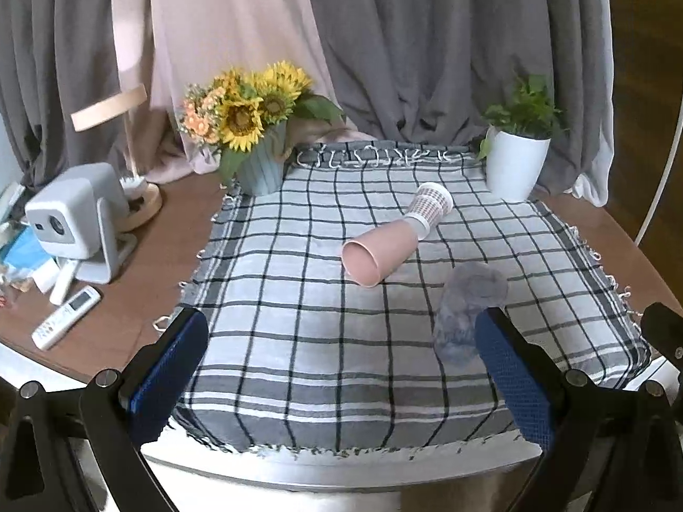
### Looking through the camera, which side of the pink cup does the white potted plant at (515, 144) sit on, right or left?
Right.

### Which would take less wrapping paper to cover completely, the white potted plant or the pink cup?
The pink cup.

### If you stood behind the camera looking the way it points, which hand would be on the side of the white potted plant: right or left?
Right.

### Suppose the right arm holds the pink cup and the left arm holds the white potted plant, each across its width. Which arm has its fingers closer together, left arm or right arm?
Right arm.

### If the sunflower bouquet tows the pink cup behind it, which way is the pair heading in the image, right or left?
Left.

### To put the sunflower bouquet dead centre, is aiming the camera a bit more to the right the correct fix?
No.

